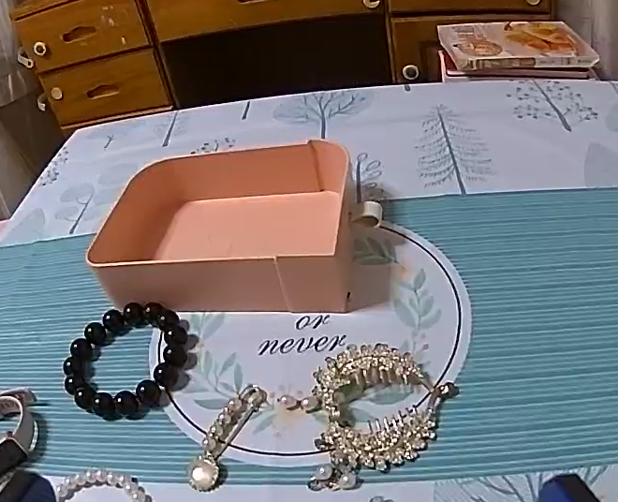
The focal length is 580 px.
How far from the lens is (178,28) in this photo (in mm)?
1149

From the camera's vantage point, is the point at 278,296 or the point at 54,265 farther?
the point at 54,265

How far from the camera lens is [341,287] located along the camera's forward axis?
1.132ft

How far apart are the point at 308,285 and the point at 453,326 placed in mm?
91

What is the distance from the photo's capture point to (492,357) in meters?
0.31

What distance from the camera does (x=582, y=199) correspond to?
0.40m

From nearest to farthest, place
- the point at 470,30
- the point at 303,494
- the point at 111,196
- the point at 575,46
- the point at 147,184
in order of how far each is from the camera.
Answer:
the point at 303,494
the point at 147,184
the point at 111,196
the point at 575,46
the point at 470,30

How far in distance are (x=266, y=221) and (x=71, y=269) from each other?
0.17 metres

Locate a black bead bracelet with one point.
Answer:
(78, 371)

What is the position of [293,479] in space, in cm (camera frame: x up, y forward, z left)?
(-11.6, 27.7, 0.8)

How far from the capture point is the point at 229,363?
0.34 m

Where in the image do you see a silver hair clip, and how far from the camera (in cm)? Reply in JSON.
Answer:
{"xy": [379, 406], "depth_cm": 30.2}

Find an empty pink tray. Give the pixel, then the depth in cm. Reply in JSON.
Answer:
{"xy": [190, 283], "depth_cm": 36.2}

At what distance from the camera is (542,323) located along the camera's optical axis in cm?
32.4

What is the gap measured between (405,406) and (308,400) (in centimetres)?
5.4

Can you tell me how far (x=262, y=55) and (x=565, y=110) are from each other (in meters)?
1.11

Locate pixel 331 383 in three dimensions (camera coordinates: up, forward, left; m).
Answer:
(-0.071, 0.303, -0.012)

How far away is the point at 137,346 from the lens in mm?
369

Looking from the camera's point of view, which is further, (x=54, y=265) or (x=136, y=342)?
(x=54, y=265)

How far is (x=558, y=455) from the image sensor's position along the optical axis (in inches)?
10.18

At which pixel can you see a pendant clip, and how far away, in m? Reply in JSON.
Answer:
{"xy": [225, 437], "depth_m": 0.302}
